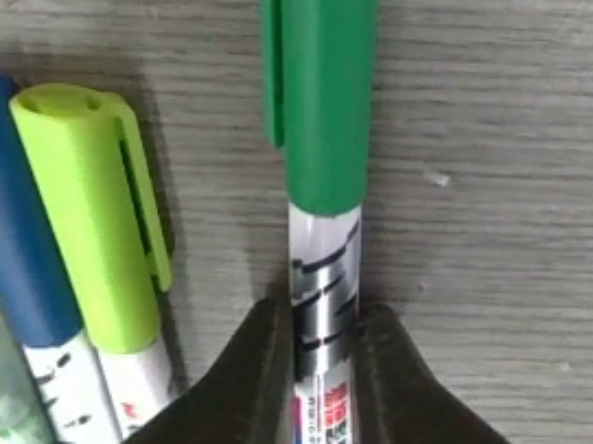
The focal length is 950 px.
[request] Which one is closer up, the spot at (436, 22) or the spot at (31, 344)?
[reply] spot at (436, 22)
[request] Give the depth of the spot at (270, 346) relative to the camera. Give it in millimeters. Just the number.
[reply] 118
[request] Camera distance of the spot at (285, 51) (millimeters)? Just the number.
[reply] 114
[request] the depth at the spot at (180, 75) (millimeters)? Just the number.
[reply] 127
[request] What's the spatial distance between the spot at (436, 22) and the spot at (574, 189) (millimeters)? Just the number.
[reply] 33
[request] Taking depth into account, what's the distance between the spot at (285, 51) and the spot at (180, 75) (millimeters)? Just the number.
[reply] 19
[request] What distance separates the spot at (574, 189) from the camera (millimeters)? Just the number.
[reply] 134
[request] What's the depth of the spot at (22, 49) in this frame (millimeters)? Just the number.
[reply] 126
